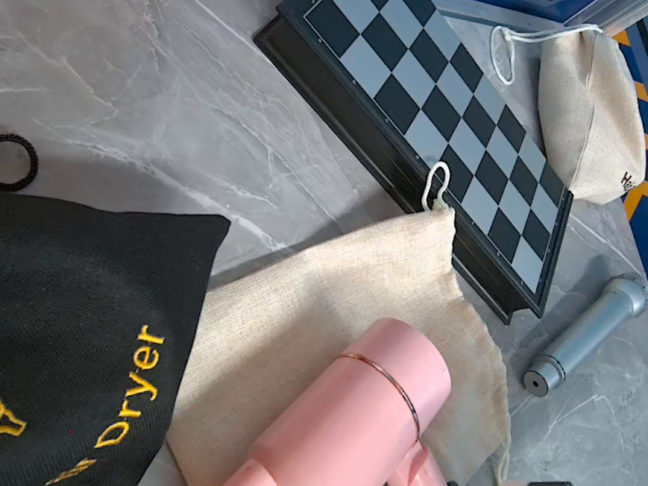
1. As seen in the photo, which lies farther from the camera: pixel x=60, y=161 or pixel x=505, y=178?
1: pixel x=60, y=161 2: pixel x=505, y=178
2
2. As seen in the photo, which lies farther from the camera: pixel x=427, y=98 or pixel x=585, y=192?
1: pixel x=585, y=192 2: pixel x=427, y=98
1
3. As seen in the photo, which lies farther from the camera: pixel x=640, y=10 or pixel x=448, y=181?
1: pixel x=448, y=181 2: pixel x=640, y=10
2
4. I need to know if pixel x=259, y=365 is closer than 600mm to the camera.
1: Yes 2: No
1
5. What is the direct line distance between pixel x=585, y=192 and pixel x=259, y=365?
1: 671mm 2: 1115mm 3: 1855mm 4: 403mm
4
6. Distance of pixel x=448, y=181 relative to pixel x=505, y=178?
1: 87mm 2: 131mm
1
